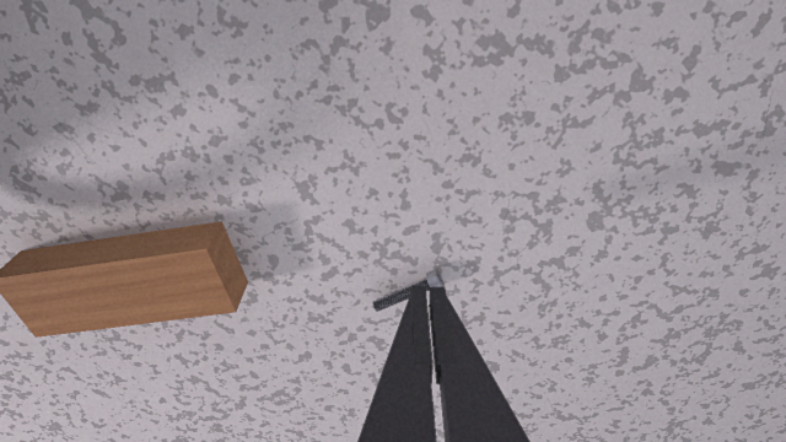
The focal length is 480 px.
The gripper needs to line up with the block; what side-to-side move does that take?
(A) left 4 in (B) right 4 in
A
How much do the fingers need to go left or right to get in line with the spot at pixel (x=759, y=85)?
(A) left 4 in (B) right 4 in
B
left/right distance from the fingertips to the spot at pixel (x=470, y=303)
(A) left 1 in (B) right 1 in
B
